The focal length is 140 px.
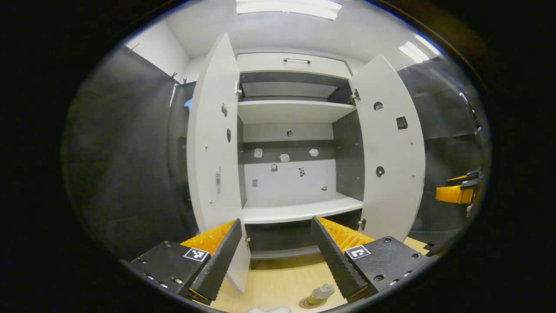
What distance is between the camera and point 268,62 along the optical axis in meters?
0.414

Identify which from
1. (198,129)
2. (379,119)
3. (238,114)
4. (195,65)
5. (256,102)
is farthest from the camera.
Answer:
(195,65)

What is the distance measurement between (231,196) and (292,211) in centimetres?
24.9

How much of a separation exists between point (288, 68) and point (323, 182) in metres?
0.621

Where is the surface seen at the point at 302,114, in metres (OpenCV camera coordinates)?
(0.110, -0.213, 0.564)

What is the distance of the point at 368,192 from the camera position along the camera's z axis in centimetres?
40.9

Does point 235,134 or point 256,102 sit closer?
point 235,134

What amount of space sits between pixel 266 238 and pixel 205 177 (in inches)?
20.43

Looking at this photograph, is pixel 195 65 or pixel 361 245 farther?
pixel 195 65

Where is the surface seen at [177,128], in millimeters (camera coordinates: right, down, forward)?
(-756, -252, 822)

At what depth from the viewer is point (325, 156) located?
0.682m

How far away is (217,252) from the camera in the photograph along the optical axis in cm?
7.5

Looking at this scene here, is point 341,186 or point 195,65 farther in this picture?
point 195,65

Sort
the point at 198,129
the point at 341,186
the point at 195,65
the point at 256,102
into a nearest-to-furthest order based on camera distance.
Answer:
the point at 198,129
the point at 256,102
the point at 341,186
the point at 195,65

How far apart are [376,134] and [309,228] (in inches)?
22.50

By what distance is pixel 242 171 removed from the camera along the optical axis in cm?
57.0

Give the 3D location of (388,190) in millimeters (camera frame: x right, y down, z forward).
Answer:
(334, 110, 308)

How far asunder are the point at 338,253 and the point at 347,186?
0.576 meters

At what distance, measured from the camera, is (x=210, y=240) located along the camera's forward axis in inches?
3.71

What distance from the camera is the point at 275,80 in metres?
0.496

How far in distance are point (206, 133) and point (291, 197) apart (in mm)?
561

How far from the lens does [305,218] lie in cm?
39.7

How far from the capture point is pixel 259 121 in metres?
0.621
